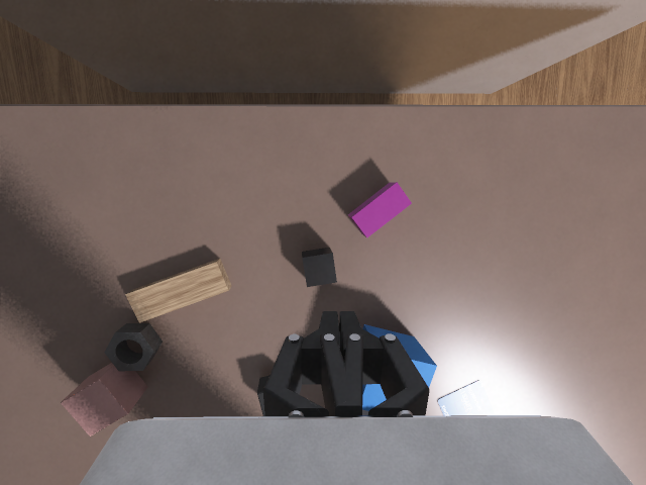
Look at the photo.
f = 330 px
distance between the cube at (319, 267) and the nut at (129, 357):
8.0 in
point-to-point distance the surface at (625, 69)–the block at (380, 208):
45.8 in
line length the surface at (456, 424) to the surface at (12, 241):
15.1 in
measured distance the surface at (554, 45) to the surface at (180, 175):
28.2 in
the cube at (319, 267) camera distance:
11.7 in
